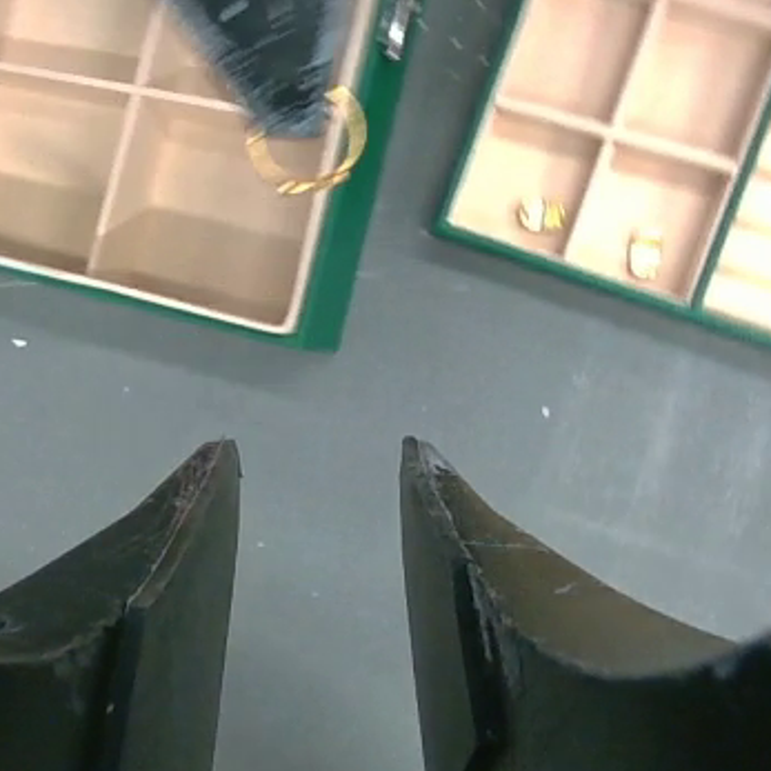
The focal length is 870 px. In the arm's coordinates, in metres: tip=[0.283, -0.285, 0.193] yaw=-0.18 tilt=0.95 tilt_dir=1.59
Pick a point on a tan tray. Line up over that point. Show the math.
Tan tray: at (598, 38)
Going straight down, the gripper lands at: (446, 430)
Offset right in the image ≈ 0.055 m
Offset up in the image ≈ 0.137 m
Image right, in the arm's axes = (cos(yaw), sin(yaw)) = (cos(-0.18), sin(-0.18)) = (0.984, -0.179)
Image up, in the arm's axes = (-sin(yaw), cos(yaw)) = (0.179, 0.984)
Move = offset right * image right + offset up * image up = 0.055 * (0.984, -0.179) + 0.137 * (0.179, 0.984) = (0.079, 0.125) m
Target = tip + move = (0.283, -0.285) + (0.079, 0.125) = (0.362, -0.160) m
Distance to move = sqrt(0.079^2 + 0.125^2) = 0.148 m
Lined up to begin with (within 0.02 m)? 0.148 >= 0.02, so no
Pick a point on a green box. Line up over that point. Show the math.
Green box: at (347, 241)
Going straight down, the gripper lands at: (446, 430)
Offset right in the image ≈ -0.029 m
Offset up in the image ≈ 0.066 m
Image right, in the arm's axes = (cos(yaw), sin(yaw)) = (cos(-0.18), sin(-0.18)) = (0.984, -0.179)
Image up, in the arm's axes = (-sin(yaw), cos(yaw)) = (0.179, 0.984)
Move = offset right * image right + offset up * image up = -0.029 * (0.984, -0.179) + 0.066 * (0.179, 0.984) = (-0.017, 0.070) m
Target = tip + move = (0.283, -0.285) + (-0.017, 0.070) = (0.266, -0.215) m
Distance to move = sqrt((-0.017)^2 + 0.070^2) = 0.072 m
Lined up to begin with (within 0.02 m)? 0.072 >= 0.02, so no
